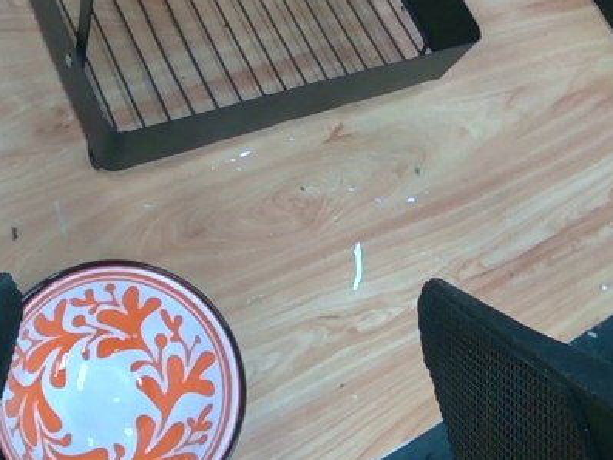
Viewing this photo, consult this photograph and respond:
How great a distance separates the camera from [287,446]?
393 mm

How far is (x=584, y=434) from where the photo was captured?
0.087 metres

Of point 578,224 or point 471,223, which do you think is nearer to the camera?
point 471,223

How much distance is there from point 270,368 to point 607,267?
0.287m

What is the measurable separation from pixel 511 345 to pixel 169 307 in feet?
0.825

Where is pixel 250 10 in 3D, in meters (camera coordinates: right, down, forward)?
(-0.043, -0.168, 0.502)

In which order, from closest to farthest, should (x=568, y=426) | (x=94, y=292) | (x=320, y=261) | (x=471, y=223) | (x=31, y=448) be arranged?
(x=568, y=426), (x=31, y=448), (x=94, y=292), (x=320, y=261), (x=471, y=223)

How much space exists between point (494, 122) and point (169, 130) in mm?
293

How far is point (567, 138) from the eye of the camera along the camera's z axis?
22.76 inches

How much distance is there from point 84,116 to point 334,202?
7.00 inches

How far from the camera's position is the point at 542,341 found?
109 mm

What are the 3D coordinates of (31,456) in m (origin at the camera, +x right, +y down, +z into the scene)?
(-0.125, 0.103, 0.292)

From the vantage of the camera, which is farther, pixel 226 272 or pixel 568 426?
pixel 226 272

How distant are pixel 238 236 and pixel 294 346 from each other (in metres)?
0.077

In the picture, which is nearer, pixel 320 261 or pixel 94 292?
pixel 94 292

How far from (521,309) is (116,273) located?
0.983 feet

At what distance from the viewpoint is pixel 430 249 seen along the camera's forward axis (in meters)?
0.482

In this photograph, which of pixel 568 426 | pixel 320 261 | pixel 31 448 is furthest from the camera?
pixel 320 261

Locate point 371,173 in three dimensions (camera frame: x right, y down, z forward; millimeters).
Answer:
(45, -41, 488)

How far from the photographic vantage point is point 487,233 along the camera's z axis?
1.666ft

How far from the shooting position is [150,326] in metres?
0.347

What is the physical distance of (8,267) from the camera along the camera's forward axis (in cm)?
36.4

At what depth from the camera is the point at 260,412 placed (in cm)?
39.3
